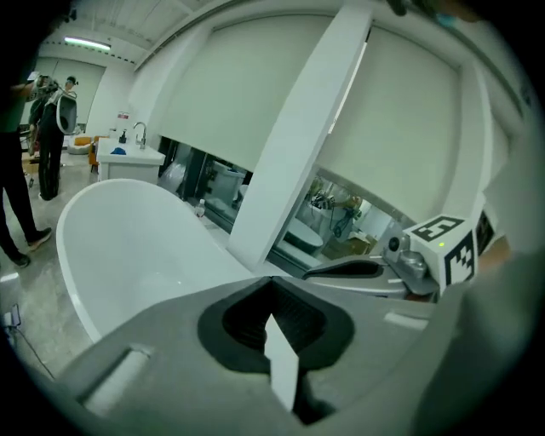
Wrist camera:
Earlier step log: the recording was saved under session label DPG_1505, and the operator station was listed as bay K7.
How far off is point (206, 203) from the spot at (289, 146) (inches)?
40.9

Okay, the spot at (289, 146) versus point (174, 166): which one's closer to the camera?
spot at (289, 146)

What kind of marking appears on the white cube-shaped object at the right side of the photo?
It bears black and white square fiducial-style patterns.

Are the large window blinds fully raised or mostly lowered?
Mostly lowered

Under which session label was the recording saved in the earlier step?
The recording was saved under session label DPG_1505.

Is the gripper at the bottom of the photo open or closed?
It cannot be clearly determined

